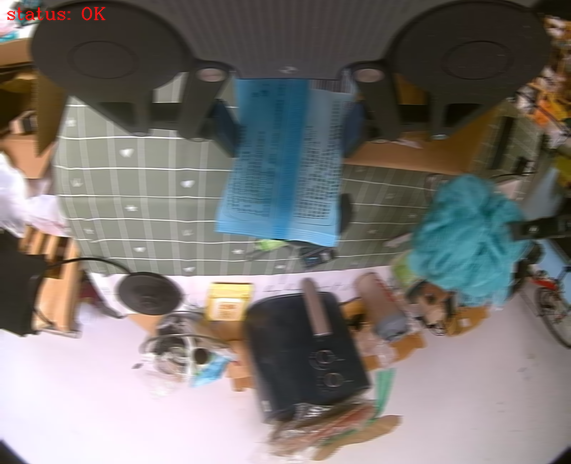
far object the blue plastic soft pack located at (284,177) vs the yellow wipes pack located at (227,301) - the yellow wipes pack
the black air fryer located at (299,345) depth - 20.4 inches
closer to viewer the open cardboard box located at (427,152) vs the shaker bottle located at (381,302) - the open cardboard box
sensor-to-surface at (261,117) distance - 4.9 inches
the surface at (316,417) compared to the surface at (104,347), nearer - the surface at (316,417)
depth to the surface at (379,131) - 3.9 inches
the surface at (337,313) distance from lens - 24.3 inches
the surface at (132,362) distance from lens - 25.8 inches
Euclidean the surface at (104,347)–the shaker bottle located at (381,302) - 34.0 inches
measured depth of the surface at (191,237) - 18.0 inches
